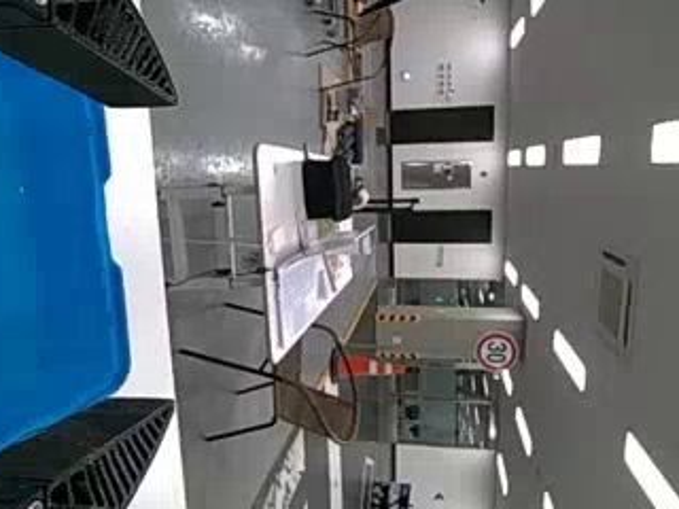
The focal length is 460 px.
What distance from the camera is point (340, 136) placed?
5219mm

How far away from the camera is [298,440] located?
3.89 m

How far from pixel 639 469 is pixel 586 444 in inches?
55.96

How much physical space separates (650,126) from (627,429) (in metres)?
2.50

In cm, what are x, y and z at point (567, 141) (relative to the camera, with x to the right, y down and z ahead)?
(279.4, -139.3, 552.2)

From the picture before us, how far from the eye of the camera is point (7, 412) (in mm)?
372

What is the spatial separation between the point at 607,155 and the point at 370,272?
4.91m

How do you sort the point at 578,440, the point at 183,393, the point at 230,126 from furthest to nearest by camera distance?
the point at 578,440, the point at 230,126, the point at 183,393

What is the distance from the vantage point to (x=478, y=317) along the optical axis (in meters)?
8.20

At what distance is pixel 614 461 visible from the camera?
4063 mm

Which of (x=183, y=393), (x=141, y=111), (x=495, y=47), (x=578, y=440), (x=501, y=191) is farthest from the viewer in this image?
(x=501, y=191)

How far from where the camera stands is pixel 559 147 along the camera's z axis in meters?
5.88

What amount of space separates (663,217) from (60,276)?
3836mm

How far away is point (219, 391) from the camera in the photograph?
2.50 m

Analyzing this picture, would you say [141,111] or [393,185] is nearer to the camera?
[141,111]

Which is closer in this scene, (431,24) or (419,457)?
(431,24)

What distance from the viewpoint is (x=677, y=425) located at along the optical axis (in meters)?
3.02

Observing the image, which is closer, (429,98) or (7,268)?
(7,268)

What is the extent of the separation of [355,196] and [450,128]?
758.3 cm

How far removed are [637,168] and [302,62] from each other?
296.5cm

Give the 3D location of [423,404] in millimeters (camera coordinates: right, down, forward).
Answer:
(1973, 3517, 10736)

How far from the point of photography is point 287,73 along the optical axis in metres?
3.65

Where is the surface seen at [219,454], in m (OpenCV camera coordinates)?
(-0.647, 1.087, 2.495)
